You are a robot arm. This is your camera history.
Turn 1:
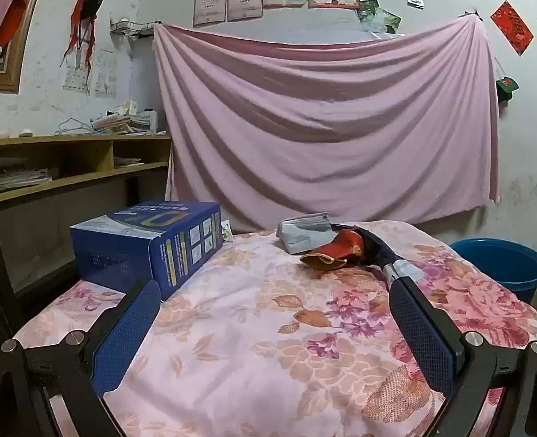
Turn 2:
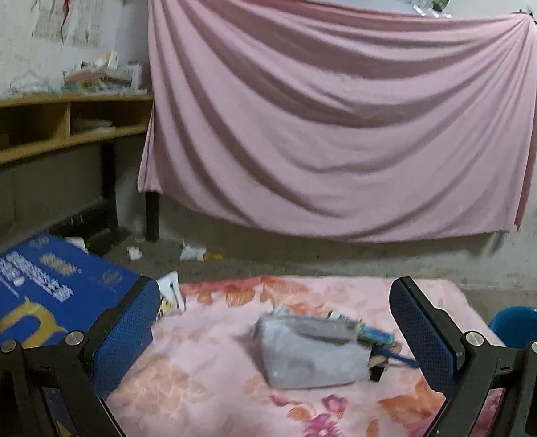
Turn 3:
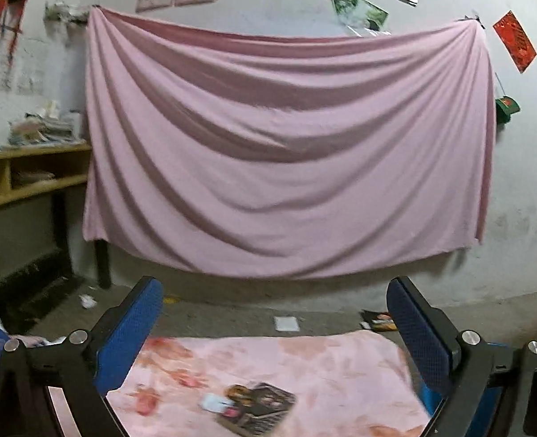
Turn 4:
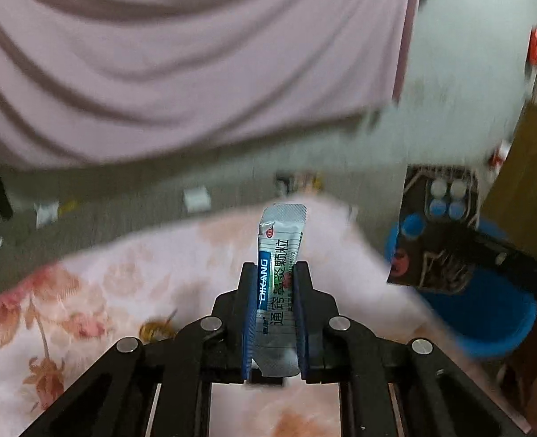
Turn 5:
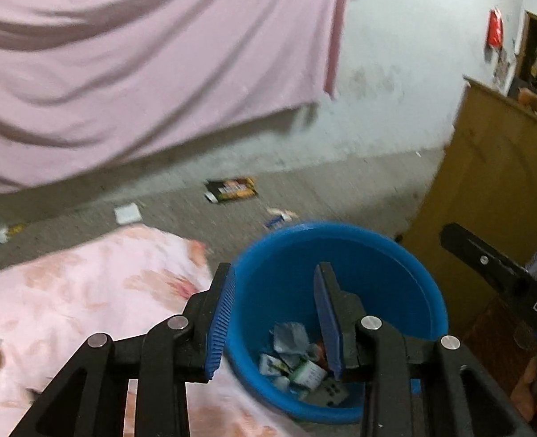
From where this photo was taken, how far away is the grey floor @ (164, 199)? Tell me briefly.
Roughly 108.5 centimeters.
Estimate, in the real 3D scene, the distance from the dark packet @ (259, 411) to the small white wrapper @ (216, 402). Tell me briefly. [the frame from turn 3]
The distance is about 4.8 centimeters.
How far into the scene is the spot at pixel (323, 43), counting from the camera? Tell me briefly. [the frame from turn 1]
114.0 centimeters.
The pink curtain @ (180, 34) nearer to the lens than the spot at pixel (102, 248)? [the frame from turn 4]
no
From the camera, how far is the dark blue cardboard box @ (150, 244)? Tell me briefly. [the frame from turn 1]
Roughly 24.9 centimeters.
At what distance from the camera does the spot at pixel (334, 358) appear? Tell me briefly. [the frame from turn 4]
Roughly 6.8 centimeters from the viewpoint.
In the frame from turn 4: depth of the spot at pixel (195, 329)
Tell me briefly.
It's roughly 7.5 centimeters from the lens.
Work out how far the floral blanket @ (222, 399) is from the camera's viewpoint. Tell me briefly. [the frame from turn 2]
16.6 centimeters from the camera.
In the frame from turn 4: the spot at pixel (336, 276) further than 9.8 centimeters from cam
yes
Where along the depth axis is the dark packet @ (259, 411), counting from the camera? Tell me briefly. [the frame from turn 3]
Maybe 22.0 centimeters.
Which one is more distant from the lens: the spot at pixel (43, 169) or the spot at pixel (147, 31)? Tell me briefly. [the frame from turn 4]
I think the spot at pixel (43, 169).
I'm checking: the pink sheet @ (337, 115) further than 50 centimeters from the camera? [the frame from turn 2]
yes
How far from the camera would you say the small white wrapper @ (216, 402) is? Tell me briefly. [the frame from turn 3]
About 23.6 centimeters.
